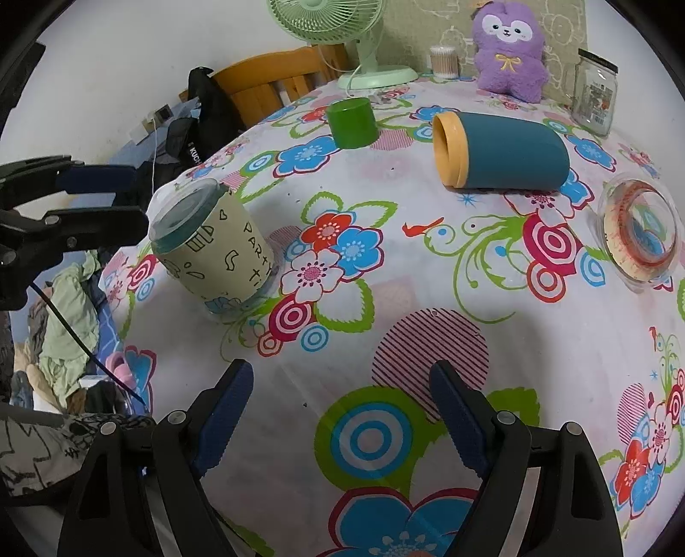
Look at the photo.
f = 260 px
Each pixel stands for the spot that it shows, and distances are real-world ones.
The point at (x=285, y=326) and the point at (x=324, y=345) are 2.9 cm apart.
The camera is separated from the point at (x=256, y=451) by 11.8 cm.
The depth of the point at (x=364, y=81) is 38.7 cm.
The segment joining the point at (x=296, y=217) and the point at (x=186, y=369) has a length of 14.6 cm.
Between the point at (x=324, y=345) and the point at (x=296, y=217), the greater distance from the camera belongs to the point at (x=296, y=217).
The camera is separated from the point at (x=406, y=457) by 10.2 cm.
